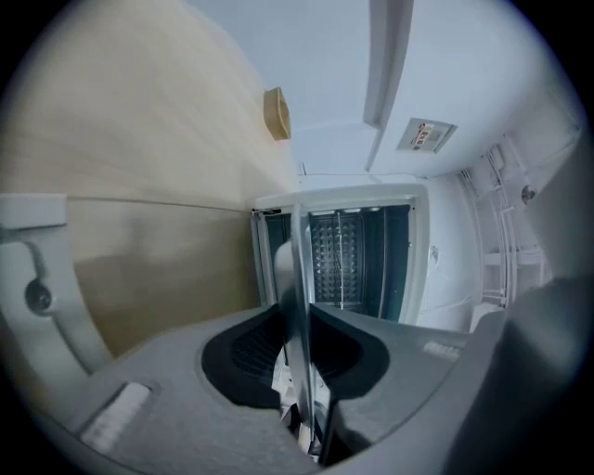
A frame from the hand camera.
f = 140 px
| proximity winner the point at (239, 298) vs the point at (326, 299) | the point at (239, 298) |
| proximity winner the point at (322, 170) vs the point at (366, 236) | the point at (366, 236) |
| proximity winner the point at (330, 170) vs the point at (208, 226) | the point at (208, 226) |
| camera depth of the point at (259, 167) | 27.2 centimetres |
